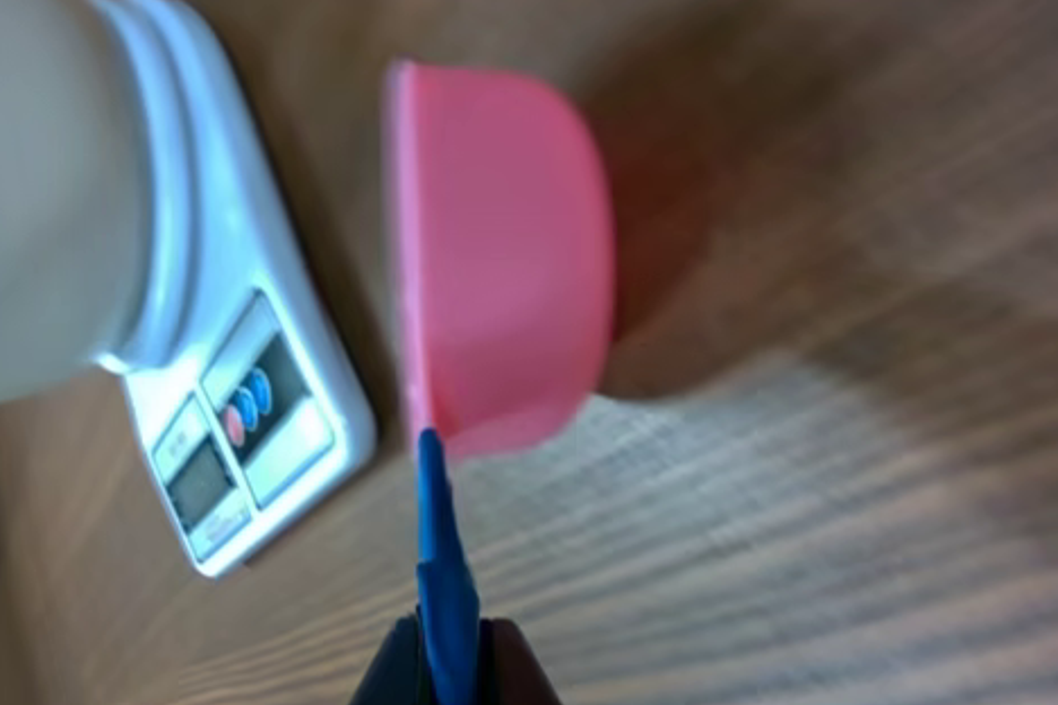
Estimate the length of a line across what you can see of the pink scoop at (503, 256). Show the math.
Actual span ≈ 7.0 cm
Opposite edges: (489, 72), (519, 446)
Span in pixels = √((519 − 489)² + (446 − 72)²) = 375 px
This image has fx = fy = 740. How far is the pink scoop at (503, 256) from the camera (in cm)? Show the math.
Distance from the camera = focal length × actual span ÷ span in pixels = 740 × 7.0 ÷ 375 = 13.8 cm
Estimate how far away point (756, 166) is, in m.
0.128
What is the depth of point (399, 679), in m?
0.074
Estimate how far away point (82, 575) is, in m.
0.552
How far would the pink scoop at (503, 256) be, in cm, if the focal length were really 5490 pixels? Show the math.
Distance from the camera = focal length × actual span ÷ span in pixels = 5490 × 7.0 ÷ 375 = 102.5 cm
